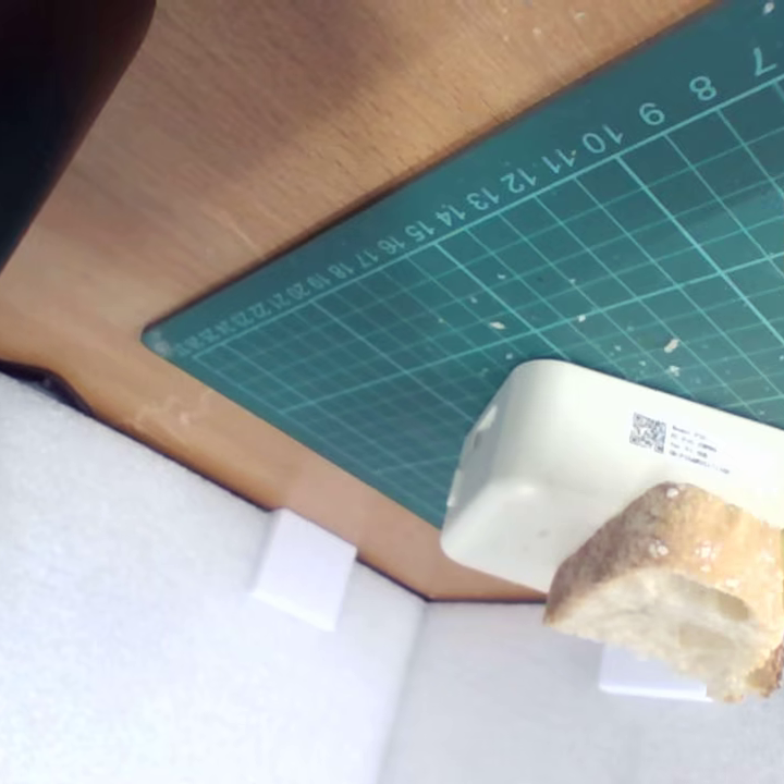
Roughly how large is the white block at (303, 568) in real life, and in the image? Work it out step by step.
Actual size ≈ 7.0 cm
Edges: (290, 613), (316, 525)
Apparent size = √((316 - 290)² + (613 - 525)²) = 92 px
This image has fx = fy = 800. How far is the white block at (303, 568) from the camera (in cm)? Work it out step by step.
Distance from the camera = focal length × actual size / apparent size = 800 × 7.0 / 92 = 60.9 cm
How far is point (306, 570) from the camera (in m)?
0.628
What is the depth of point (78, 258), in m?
0.388
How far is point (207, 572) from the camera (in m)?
0.585
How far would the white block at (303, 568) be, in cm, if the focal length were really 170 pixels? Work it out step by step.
Distance from the camera = focal length × actual size / apparent size = 170 × 7.0 / 92 = 12.9 cm
